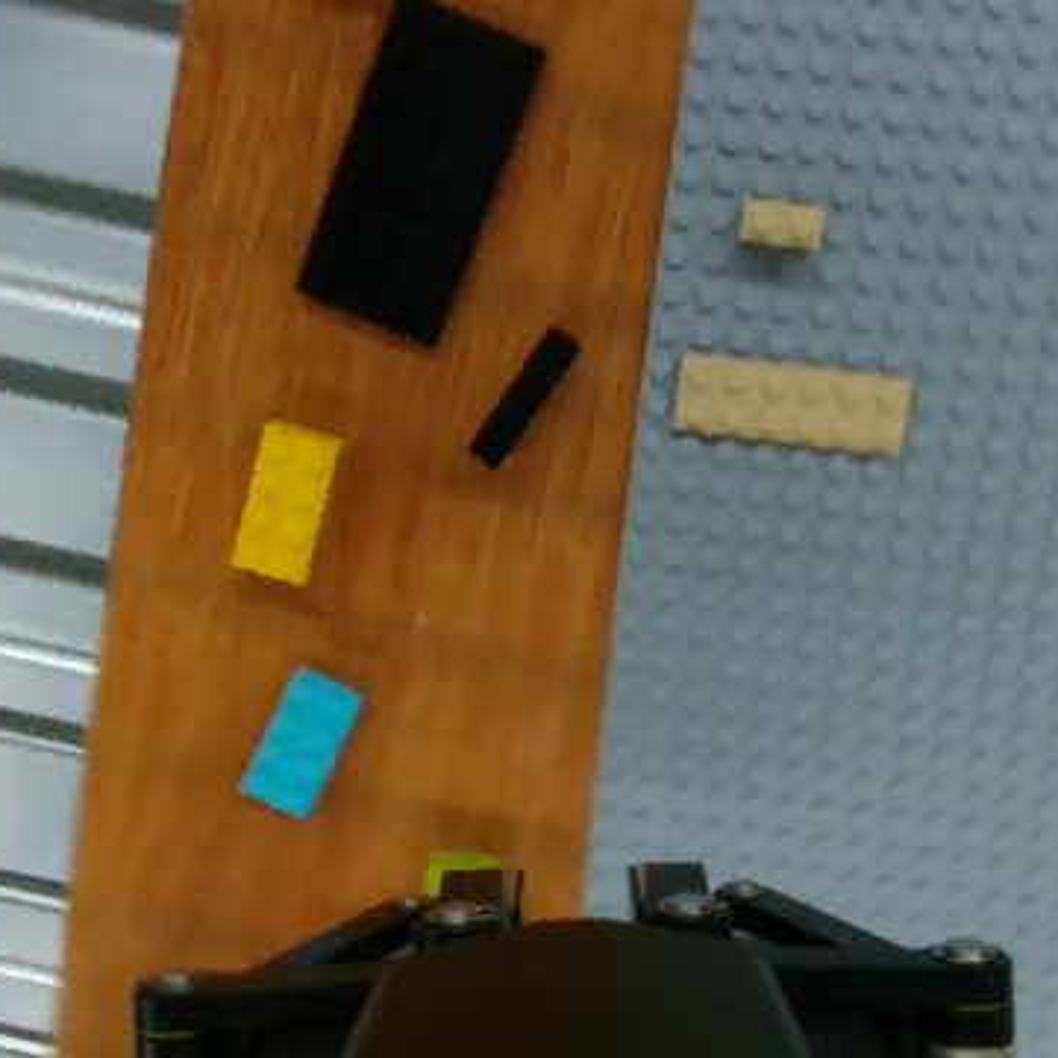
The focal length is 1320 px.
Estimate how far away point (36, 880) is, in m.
0.318
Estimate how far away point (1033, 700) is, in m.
0.294
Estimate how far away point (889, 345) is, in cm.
28.1
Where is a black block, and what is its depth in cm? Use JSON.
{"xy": [456, 72], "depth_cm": 26.9}
